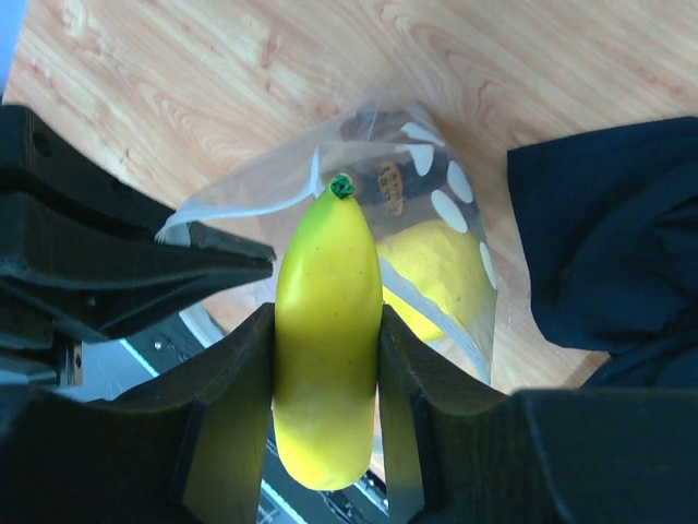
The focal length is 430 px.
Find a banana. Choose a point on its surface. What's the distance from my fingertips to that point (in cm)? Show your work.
Where the fingertips would meet: pixel (327, 315), depth ≈ 14.9 cm
Banana: pixel (328, 310), depth ≈ 11.5 cm
Ahead = object depth - fingertip depth = 11.5 - 14.9 = -3.4 cm
Right of the fingertips ≈ 0.2 cm
Down from the fingertips ≈ -0.6 cm
Straight-line distance = √(ahead² + right² + down²) = √((-3.4)² + 0.2² + (-0.6)²) = 3.5 cm
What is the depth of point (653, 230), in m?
0.297
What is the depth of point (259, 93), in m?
0.423
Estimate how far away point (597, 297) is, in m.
0.309
